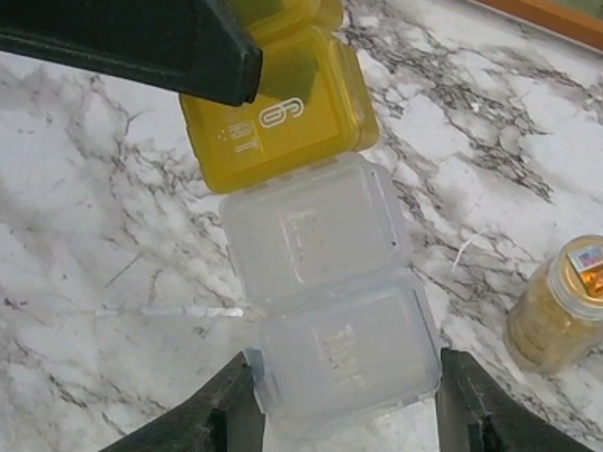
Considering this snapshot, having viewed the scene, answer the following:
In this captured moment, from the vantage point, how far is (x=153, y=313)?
383 millimetres

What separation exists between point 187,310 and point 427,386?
0.901ft

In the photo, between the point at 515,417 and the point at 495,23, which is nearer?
the point at 515,417

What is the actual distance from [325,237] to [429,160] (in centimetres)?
30.8

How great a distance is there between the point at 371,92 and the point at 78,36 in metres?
0.33

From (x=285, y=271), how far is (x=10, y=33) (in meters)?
0.08

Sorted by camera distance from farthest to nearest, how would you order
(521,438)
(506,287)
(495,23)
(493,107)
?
(495,23), (493,107), (506,287), (521,438)

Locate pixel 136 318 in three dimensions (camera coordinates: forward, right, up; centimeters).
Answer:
(38.3, -9.9, -5.7)

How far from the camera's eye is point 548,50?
1.517 ft

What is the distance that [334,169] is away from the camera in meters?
0.13

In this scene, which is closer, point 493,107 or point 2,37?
point 2,37

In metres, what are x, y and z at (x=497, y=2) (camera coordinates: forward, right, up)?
(0.463, 0.149, 0.170)

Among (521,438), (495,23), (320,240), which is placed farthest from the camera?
(495,23)

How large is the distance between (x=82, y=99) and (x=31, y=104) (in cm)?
3.5

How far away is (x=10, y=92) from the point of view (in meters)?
0.47

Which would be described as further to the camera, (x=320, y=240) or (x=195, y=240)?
(x=195, y=240)

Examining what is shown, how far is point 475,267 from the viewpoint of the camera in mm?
380

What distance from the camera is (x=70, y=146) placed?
44.8 cm

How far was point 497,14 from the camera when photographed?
1.583 ft

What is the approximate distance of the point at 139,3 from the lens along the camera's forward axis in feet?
0.46

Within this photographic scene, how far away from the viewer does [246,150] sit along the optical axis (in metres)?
0.14

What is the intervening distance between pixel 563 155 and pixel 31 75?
1.273 ft

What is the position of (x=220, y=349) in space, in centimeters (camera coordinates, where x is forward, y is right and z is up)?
(36.9, -4.8, -7.4)
